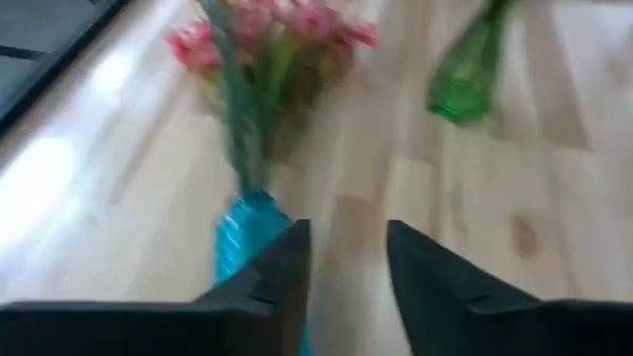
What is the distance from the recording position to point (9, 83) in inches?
13.46

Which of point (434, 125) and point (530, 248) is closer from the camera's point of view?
point (530, 248)

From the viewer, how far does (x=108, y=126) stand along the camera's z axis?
0.32 m

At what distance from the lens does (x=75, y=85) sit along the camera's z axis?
13.89 inches

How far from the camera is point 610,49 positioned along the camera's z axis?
36.8 cm

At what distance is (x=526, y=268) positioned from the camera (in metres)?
0.24

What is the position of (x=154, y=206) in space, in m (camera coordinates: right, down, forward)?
(-0.131, 0.023, 0.273)

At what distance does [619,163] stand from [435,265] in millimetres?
321

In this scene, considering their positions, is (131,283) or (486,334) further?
(131,283)

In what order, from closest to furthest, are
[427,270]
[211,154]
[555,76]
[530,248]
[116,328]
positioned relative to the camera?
1. [116,328]
2. [427,270]
3. [530,248]
4. [211,154]
5. [555,76]

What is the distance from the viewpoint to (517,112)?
1.051 feet

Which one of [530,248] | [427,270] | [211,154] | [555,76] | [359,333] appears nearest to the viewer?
[427,270]

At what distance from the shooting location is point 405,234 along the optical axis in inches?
3.63

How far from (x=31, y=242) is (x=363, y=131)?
283mm

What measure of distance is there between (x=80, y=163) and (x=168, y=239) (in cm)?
11.9

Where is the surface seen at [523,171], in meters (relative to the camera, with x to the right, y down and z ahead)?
(0.177, -0.006, 0.285)

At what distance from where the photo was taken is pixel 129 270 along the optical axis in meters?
0.24

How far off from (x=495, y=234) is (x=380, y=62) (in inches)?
8.31

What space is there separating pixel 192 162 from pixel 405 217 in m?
0.19

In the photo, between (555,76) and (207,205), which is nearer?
(207,205)

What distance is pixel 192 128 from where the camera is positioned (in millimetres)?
317

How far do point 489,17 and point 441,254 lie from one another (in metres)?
0.24

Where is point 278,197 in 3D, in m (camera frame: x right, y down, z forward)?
(-0.031, 0.016, 0.276)
